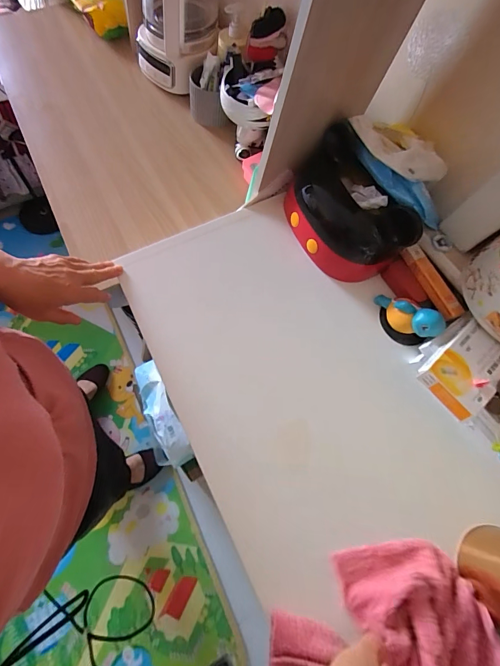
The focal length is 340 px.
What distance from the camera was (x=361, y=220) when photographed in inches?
19.97

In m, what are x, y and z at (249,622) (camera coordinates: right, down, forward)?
(-0.021, 0.754, 1.107)

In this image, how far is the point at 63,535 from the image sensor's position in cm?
38.5

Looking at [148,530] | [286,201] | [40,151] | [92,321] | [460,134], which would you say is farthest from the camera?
[92,321]

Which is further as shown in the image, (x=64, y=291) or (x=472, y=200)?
(x=472, y=200)

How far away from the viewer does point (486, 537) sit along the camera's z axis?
485 mm

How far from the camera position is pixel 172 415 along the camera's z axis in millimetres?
1009

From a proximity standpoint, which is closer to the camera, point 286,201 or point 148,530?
point 286,201

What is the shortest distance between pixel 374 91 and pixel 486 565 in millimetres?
599

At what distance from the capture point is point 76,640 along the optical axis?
3.498 feet

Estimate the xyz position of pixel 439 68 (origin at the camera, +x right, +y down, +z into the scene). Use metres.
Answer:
(0.241, -0.345, 0.414)

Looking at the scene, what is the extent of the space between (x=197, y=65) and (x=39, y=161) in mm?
409

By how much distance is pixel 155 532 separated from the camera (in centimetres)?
117.2

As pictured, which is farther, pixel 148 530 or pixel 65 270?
pixel 148 530

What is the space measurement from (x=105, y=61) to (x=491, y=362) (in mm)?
1033

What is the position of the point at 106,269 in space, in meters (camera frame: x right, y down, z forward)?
(-0.214, -0.100, 0.478)

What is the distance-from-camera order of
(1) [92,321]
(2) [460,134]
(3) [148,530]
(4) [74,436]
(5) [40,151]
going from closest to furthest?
(4) [74,436]
(2) [460,134]
(5) [40,151]
(3) [148,530]
(1) [92,321]

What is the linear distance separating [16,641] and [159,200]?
50.10 inches

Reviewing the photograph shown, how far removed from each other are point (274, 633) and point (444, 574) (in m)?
0.199

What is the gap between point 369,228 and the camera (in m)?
0.502

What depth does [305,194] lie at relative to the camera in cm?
55.9

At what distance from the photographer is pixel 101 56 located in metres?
0.741

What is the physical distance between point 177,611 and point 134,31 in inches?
61.17
